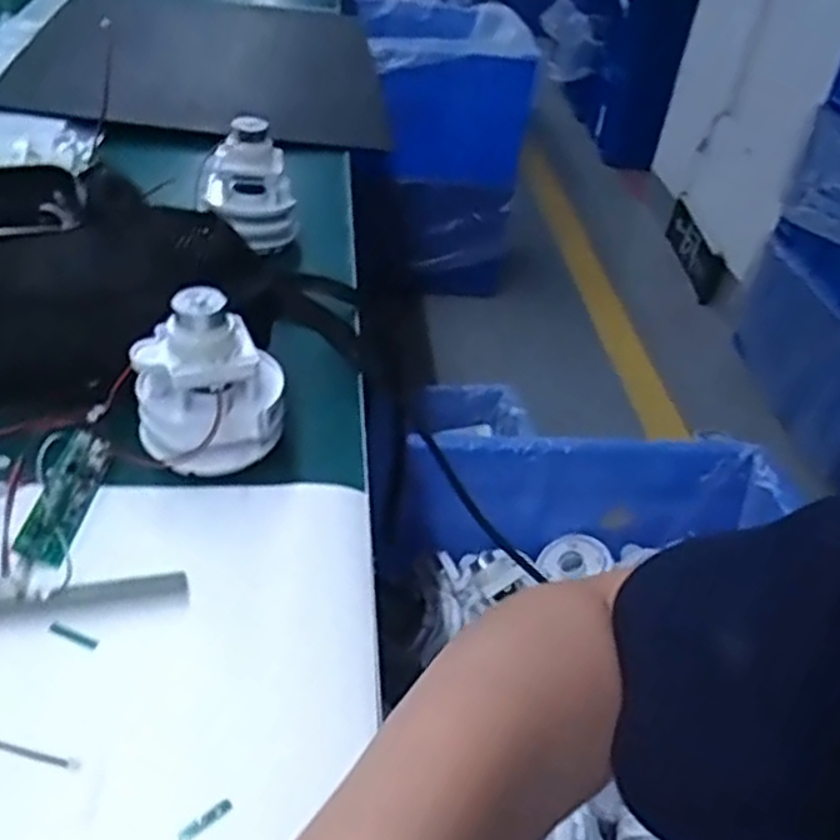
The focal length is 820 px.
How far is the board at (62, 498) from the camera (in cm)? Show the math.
Edge pixels: (88, 427), (24, 561)
Physical size ≈ 6.9 cm
Apparent size = √((88 - 24)² + (561 - 427)²) = 148 px
Depth = focal length × physical size / apparent size = 820 × 6.9 / 148 = 38.2 cm
